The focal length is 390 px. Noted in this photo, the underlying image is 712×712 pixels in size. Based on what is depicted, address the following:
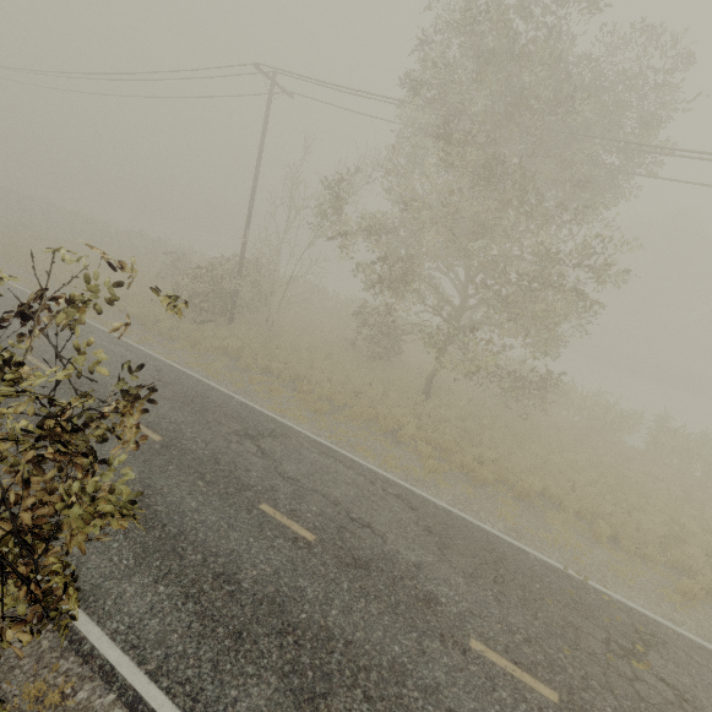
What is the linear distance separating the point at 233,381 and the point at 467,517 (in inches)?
380

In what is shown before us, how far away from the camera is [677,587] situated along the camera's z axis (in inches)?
381

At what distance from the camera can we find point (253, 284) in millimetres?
23961

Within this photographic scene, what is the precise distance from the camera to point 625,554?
1065 centimetres

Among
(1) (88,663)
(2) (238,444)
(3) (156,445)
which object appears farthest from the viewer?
(2) (238,444)

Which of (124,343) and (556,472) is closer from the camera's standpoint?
(556,472)

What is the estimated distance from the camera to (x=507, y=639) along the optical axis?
7042mm

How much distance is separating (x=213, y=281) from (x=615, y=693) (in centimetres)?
2140

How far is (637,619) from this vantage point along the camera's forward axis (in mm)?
8295

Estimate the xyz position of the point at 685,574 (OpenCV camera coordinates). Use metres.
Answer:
(9.09, 6.02, 10.46)

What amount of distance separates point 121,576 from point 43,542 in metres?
3.48

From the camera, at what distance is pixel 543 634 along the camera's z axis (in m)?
7.32

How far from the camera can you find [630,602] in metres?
8.77

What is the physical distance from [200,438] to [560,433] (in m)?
15.5

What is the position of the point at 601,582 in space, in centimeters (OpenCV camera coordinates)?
(600, 556, 932)

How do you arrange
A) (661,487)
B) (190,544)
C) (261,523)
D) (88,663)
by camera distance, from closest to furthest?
1. (88,663)
2. (190,544)
3. (261,523)
4. (661,487)

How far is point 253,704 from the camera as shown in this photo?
5316mm

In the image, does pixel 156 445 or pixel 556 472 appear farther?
pixel 556 472

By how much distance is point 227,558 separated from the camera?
737cm

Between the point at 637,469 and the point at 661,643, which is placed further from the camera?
the point at 637,469

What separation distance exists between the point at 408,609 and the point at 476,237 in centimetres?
1288

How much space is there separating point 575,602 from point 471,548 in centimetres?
235
